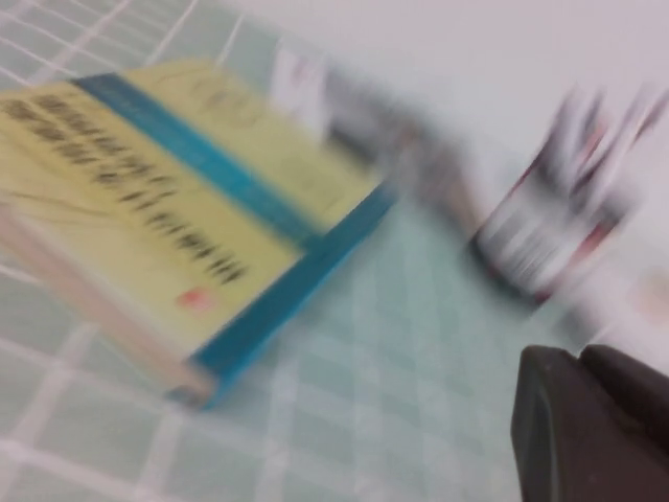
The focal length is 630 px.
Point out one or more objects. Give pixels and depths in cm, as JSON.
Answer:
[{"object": "yellow-and-teal book", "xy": [178, 209], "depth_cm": 34.5}]

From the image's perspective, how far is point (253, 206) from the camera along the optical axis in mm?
392

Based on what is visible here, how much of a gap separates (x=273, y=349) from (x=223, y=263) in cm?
5.3

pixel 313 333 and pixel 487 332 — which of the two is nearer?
pixel 313 333

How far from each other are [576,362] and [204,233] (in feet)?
0.858

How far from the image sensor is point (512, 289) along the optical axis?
513 millimetres

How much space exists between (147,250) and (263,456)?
11.1 centimetres

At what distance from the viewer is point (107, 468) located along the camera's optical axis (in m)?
0.231

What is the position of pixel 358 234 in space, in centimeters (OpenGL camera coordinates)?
(2.2, 1.8, -45.2)

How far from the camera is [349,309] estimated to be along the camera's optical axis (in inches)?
16.25

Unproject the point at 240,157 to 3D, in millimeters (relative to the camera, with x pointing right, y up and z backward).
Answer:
(-60, 70, -435)

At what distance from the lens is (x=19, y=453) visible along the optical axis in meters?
0.216

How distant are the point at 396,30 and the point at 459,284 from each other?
31.9 cm

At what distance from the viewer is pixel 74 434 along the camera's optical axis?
23.3 cm

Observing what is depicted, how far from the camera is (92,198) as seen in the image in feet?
1.020

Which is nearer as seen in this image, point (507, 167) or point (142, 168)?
point (142, 168)

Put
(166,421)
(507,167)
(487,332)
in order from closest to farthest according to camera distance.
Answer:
(166,421) → (487,332) → (507,167)

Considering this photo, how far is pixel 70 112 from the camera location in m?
0.361
